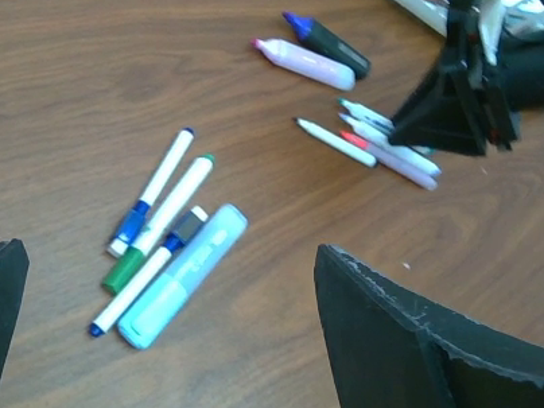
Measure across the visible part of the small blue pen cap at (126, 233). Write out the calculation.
True size: about 4.1 cm
Opposite edges: (113, 255), (145, 203)
Apparent size = sqrt((145 - 113)^2 + (255 - 203)^2) = 61 px
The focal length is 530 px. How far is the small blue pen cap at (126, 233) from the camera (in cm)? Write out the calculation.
Distance from the camera = focal length * true size / apparent size = 530 * 4.1 / 61 = 35.6 cm
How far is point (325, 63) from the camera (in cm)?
46.4
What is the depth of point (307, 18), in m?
0.499
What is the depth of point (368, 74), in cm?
50.7
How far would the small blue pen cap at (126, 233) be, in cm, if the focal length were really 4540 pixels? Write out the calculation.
Distance from the camera = focal length * true size / apparent size = 4540 * 4.1 / 61 = 305.1 cm
